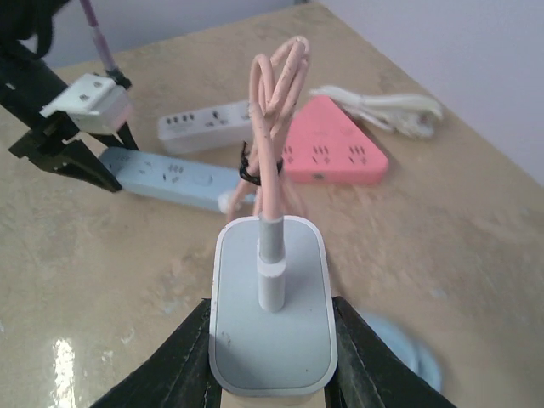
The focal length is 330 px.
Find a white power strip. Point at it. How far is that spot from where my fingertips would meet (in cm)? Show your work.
Where the fingertips would meet: at (274, 318), depth ~ 9.6 cm
White power strip: at (200, 126), depth ~ 43.7 cm
Ahead = object depth - fingertip depth = 43.7 - 9.6 = 34.1 cm
Right of the fingertips ~ -9.5 cm
Down from the fingertips ~ -13.3 cm
Total distance = sqrt(ahead**2 + right**2 + down**2) = sqrt(34.1**2 + (-9.5)**2 + (-13.3)**2) = 37.8 cm
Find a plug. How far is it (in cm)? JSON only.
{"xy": [272, 340], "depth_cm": 7.7}
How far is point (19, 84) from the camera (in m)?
0.297
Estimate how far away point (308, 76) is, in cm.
53.7
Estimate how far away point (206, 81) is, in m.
0.551
